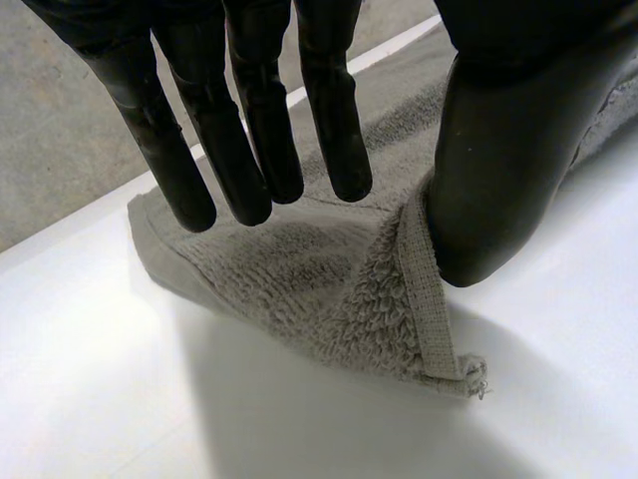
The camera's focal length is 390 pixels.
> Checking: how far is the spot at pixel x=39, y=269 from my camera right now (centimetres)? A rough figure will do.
37cm
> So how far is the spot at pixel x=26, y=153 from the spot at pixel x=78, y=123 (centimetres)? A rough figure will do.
8cm
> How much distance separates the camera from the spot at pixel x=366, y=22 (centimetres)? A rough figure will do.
69cm
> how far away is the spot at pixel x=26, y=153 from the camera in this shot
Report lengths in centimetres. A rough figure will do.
53cm
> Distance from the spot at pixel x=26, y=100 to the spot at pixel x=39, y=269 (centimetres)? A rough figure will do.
29cm
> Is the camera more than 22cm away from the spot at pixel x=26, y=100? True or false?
true
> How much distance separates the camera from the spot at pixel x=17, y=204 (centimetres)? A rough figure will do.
54cm
